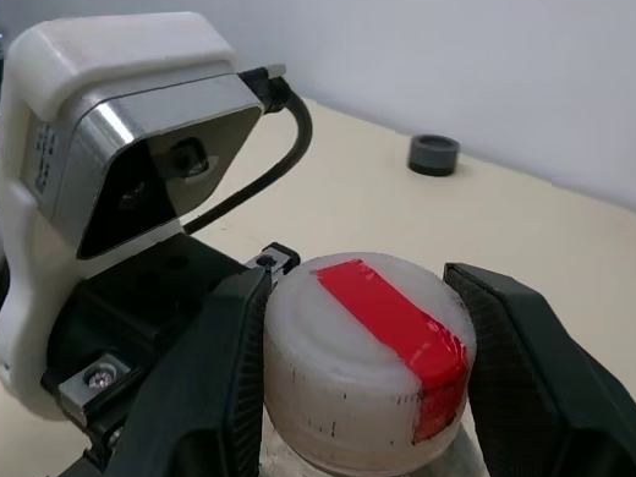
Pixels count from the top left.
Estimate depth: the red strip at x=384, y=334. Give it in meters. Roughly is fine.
About 0.08 m.

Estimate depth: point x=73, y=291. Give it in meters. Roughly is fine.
About 0.14 m.

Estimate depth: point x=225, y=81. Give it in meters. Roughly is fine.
About 0.11 m.

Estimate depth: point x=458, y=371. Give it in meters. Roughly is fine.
About 0.08 m.

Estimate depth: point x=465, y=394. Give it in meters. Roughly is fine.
About 0.08 m.

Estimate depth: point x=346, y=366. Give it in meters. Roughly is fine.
About 0.08 m.

